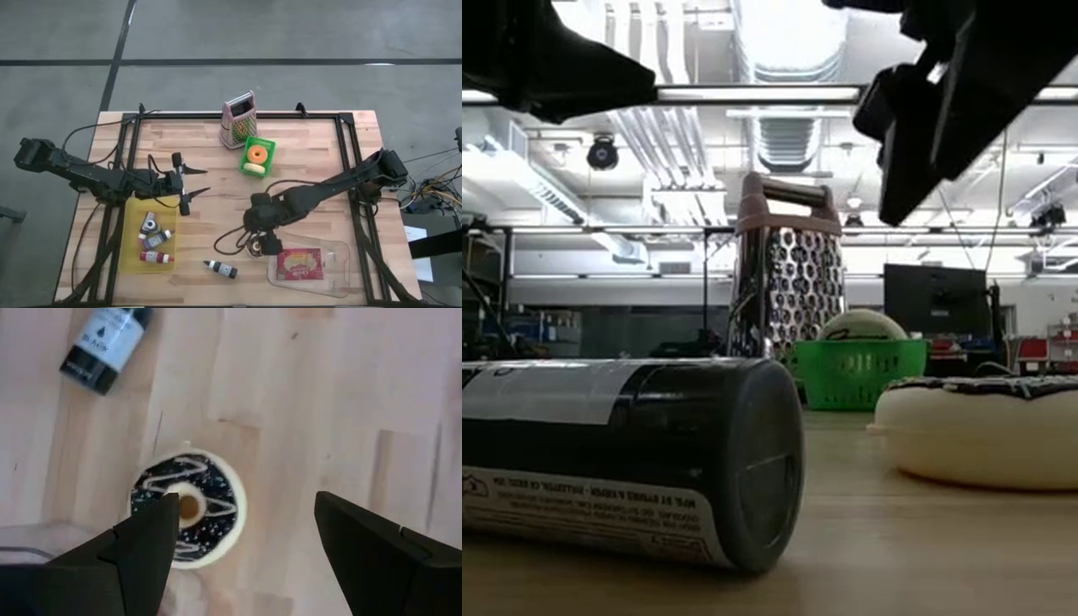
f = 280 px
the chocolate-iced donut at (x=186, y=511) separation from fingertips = 9 cm
